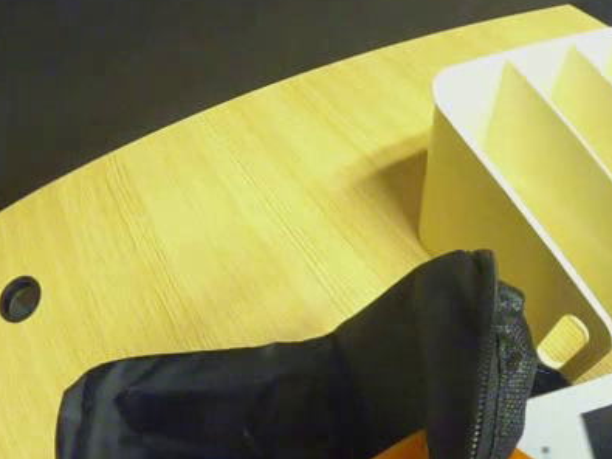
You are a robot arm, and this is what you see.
Q: Taking 300 mm as the threshold, is the pale wooden table at 205,191 beyond it from the camera?
A: Yes.
Q: Need the camera-distance difference: point 501,33 minus point 206,264.
A: Approximately 203 mm.
Q: Does the black fabric schoolbag at 236,439 or point 611,0 sit farther from the camera?
A: Point 611,0.
Q: which one is more distant point 560,41 or point 267,256
A: Point 267,256.
